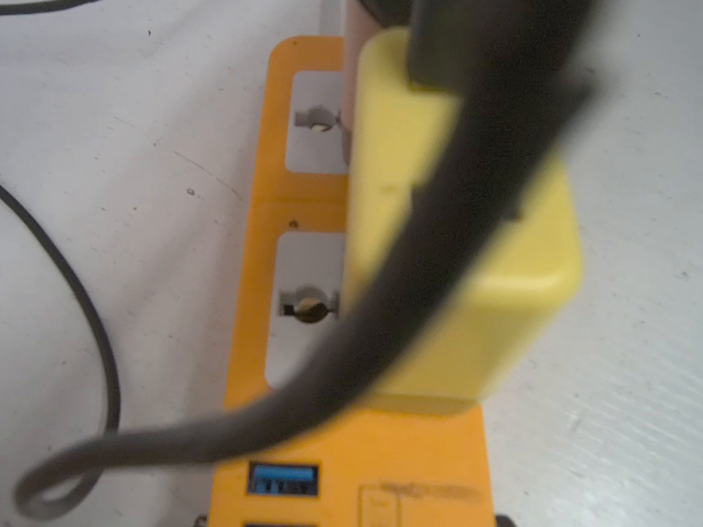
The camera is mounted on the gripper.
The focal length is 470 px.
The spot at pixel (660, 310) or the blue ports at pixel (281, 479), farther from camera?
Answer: The spot at pixel (660, 310), it's more distant.
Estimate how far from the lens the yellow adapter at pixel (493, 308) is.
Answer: 69 mm from the camera.
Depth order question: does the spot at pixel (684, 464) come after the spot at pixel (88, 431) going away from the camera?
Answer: yes
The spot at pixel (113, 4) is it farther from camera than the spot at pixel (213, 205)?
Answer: yes
